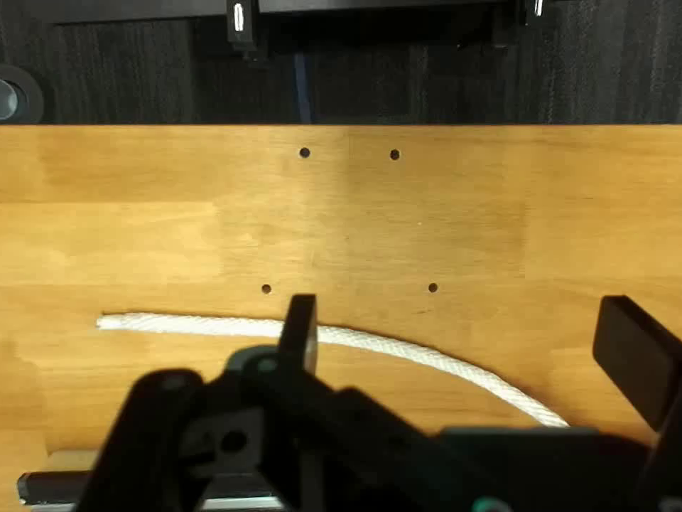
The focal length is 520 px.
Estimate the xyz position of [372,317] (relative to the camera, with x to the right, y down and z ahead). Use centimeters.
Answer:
(3.1, 6.0, 50.5)

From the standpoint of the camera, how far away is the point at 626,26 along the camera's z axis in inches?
44.26

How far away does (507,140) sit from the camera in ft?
1.51

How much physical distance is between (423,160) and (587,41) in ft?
2.96

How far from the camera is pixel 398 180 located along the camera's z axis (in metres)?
0.47

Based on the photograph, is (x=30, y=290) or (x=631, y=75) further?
(x=631, y=75)

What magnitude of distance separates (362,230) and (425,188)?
0.225 ft

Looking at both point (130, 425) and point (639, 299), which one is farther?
point (639, 299)

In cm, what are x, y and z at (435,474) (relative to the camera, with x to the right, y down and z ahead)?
(1.3, 3.1, 7.4)

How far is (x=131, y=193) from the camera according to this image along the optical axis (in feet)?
1.56

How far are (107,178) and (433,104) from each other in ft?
2.77

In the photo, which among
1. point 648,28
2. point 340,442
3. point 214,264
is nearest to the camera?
point 340,442

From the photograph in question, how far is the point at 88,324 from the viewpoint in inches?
19.98

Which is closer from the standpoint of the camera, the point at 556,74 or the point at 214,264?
the point at 214,264

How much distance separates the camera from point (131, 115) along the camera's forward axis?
116.1 cm

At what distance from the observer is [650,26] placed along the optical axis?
1124 millimetres

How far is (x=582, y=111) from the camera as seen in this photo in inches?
46.10

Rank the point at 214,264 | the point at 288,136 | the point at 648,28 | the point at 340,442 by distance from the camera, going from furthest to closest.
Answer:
the point at 648,28
the point at 214,264
the point at 288,136
the point at 340,442

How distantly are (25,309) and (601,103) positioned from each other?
1178 mm

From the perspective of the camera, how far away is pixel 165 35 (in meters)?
1.12

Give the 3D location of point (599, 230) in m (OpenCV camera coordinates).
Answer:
(0.244, -0.025, 0.482)

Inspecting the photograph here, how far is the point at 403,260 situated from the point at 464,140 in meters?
0.12

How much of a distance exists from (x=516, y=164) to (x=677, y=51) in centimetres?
97.1
